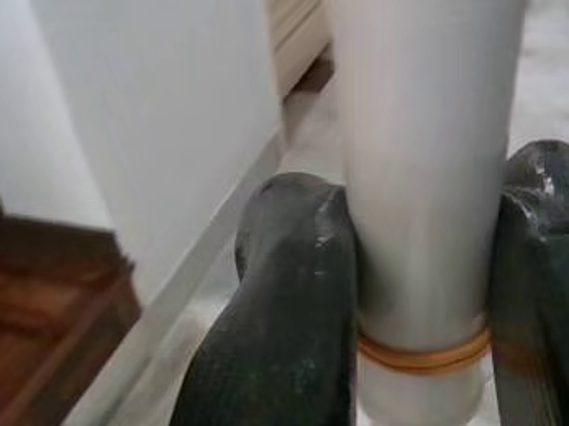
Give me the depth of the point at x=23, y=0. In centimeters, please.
81.7
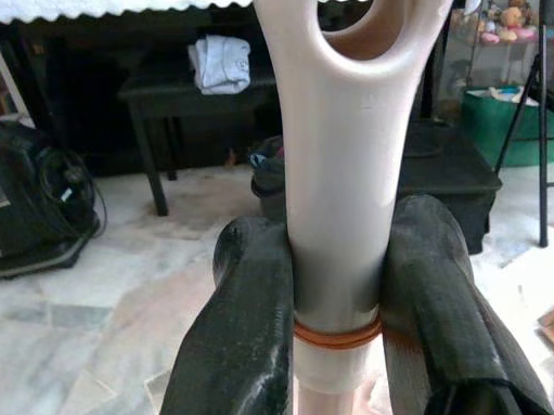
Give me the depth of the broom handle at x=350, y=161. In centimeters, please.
7.1
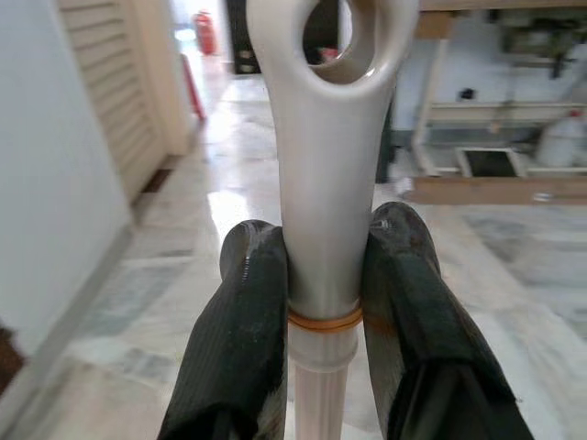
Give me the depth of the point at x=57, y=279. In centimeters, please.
94.2
